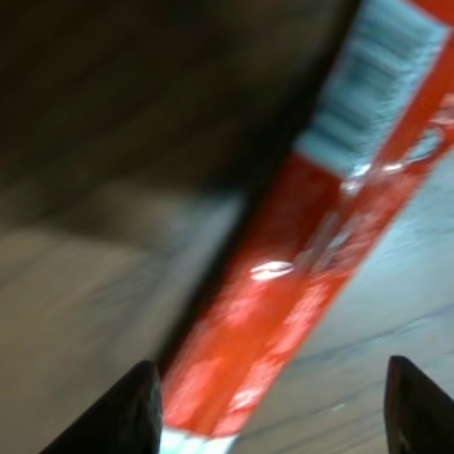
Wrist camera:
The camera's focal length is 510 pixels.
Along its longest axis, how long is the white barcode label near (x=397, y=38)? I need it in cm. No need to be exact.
approx. 3 centimetres
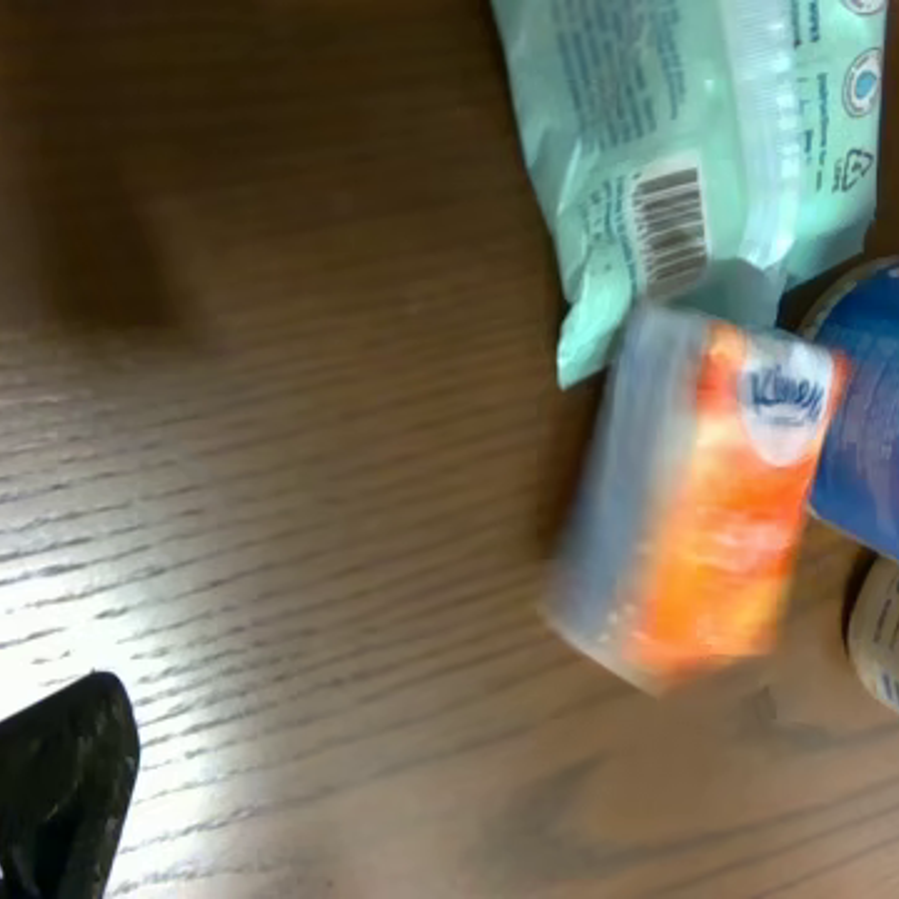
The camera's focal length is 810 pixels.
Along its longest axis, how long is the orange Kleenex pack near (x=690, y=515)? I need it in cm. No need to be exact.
approx. 8 centimetres
